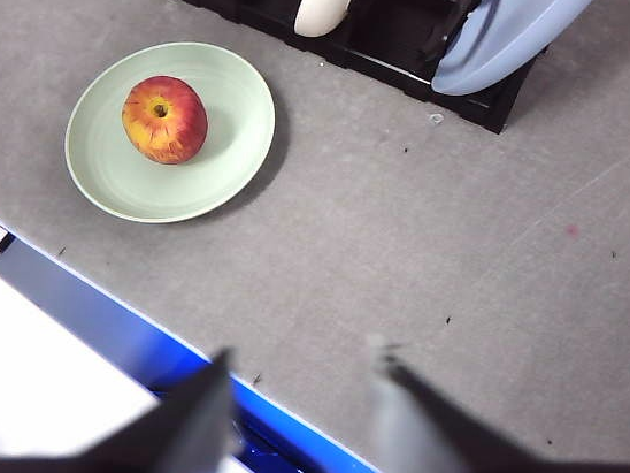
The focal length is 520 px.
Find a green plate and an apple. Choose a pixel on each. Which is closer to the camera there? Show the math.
Green plate: pixel (137, 188), depth ≈ 48.6 cm
Apple: pixel (164, 119), depth ≈ 44.0 cm
Depths: 44.0 < 48.6
Answer: apple
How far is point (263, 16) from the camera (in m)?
0.53
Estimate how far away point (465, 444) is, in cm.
8.5
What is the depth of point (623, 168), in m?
0.46
